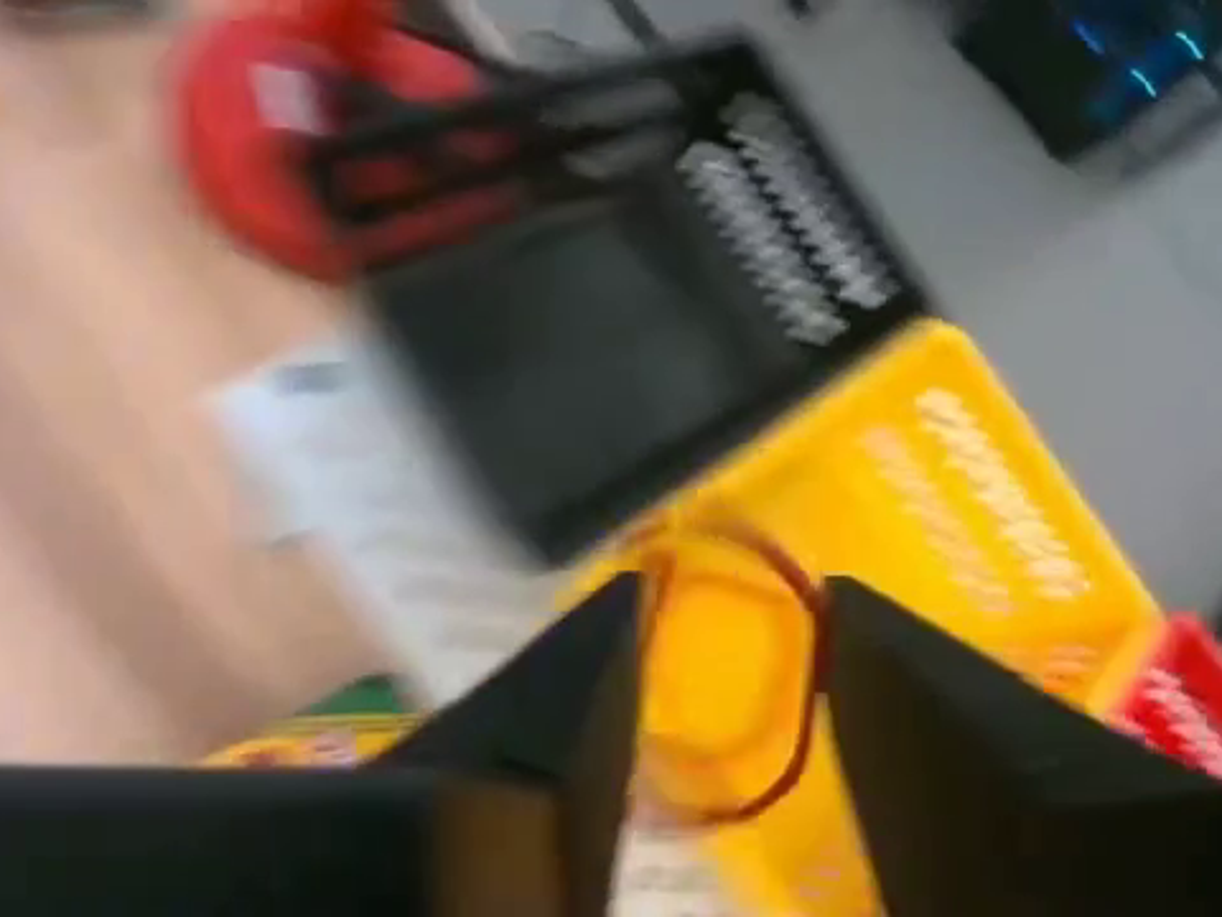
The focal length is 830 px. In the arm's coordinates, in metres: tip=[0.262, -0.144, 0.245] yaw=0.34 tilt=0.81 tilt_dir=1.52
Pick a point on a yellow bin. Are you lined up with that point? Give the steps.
Yellow bin: pixel (933, 551)
Going straight down, the gripper lands at: (456, 728)
Offset right in the picture ~ 0.133 m
Offset up in the picture ~ 0.054 m
Picture right, in the arm's axes = (cos(yaw), sin(yaw)) = (cos(0.34), sin(0.34)) = (0.943, 0.333)
Picture up, in the arm's axes = (-sin(yaw), cos(yaw)) = (-0.333, 0.943)
Move = offset right * picture right + offset up * picture up = 0.133 * (0.943, 0.333) + 0.054 * (-0.333, 0.943) = (0.107, 0.095) m
Goal = tip + move = (0.262, -0.144) + (0.107, 0.095) = (0.369, -0.049) m
Length of the move = sqrt(0.107**2 + 0.095**2) = 0.143 m
Lined up (within 0.02 m)? 0.143 >= 0.02, so no
